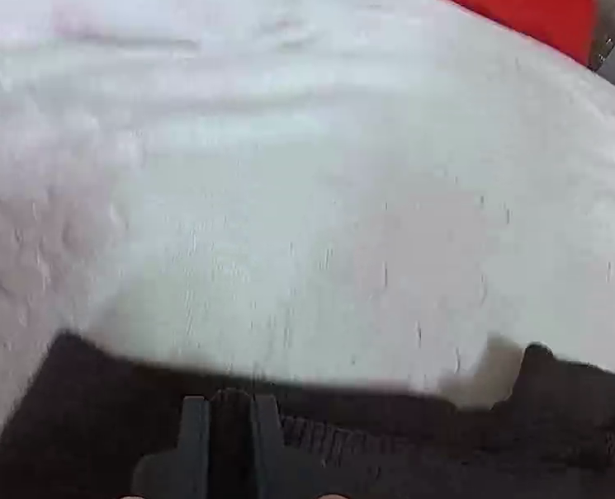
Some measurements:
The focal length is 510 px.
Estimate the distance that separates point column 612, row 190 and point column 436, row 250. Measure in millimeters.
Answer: It comes to 219 mm.
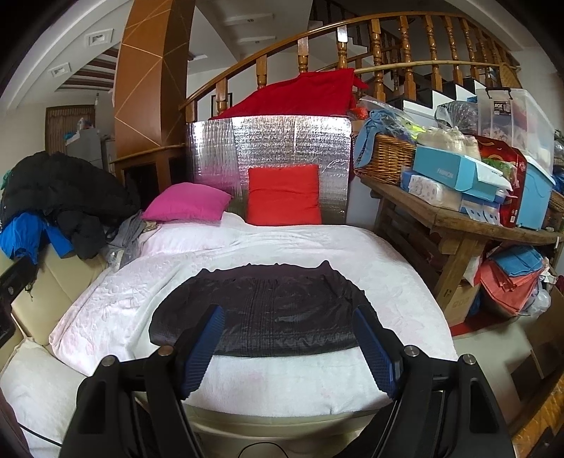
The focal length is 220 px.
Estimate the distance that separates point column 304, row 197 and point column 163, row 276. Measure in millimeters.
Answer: It comes to 811 mm.
